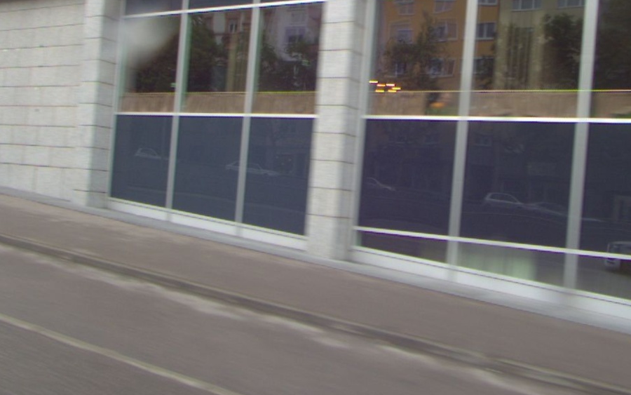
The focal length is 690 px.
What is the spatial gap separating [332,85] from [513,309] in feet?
16.4

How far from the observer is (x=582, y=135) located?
10.3 metres

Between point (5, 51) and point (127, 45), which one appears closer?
point (127, 45)

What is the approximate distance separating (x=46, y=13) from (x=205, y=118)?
5860 mm

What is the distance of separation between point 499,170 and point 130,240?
237 inches

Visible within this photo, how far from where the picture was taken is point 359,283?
9.76 metres

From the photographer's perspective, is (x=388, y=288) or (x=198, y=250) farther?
(x=198, y=250)

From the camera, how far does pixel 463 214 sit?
1129 centimetres

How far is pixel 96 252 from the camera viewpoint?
396 inches

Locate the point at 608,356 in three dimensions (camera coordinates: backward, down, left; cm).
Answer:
(-716, 160, -308)

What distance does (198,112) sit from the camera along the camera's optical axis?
48.0ft

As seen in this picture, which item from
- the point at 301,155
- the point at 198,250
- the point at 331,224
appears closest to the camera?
the point at 198,250

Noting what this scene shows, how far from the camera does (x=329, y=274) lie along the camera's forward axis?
33.5 feet

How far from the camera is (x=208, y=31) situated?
710 inches

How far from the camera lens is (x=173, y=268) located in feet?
30.9

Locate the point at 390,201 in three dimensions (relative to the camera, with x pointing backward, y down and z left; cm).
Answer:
(-1199, 5, -132)

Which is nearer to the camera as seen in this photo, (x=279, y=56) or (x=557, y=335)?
(x=557, y=335)

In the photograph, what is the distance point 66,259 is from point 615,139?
8.11 m

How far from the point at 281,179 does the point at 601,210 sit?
5.86 meters

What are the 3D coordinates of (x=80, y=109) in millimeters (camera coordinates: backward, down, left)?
(-15644, -1893, 5228)

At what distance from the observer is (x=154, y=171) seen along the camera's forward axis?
49.6 feet

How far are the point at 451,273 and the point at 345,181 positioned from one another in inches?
95.0

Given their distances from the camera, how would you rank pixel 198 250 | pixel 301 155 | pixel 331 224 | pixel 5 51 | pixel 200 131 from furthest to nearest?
pixel 5 51 > pixel 200 131 > pixel 301 155 > pixel 331 224 > pixel 198 250
